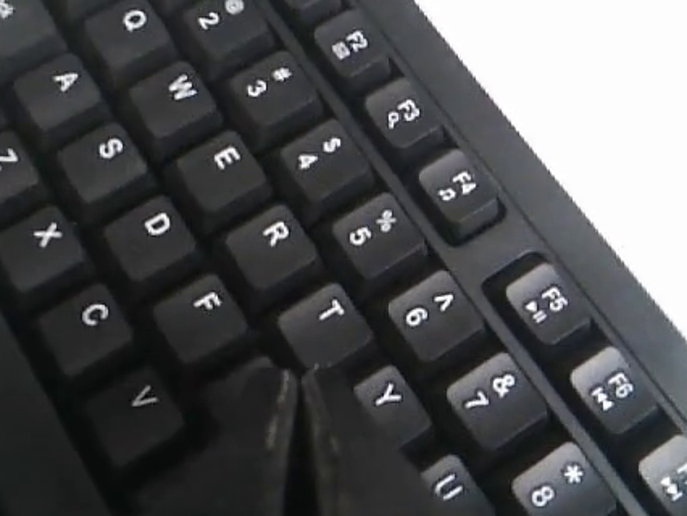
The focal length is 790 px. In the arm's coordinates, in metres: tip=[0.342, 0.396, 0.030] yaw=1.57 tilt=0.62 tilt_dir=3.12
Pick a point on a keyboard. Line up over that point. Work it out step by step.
Keyboard: pixel (179, 136)
Going straight down, the gripper lands at: (291, 468)
Offset right in the picture ≈ -0.023 m
Offset up in the picture ≈ 0.064 m
Picture right, in the arm's axes = (cos(yaw), sin(yaw)) = (cos(1.57), sin(1.57)) = (0.001, 1.000)
Picture up, in the arm's axes = (-sin(yaw), cos(yaw)) = (-1.000, 0.001)
Move = offset right × picture right + offset up × picture up = -0.023 × (0.001, 1.000) + 0.064 × (-1.000, 0.001) = (-0.064, -0.023) m
Target = tip + move = (0.342, 0.396) + (-0.064, -0.023) = (0.278, 0.373) m
Length of the move = √((-0.064)² + (-0.023)²) = 0.068 m
Already lined up (within 0.02 m)? 0.068 ≥ 0.02, so no
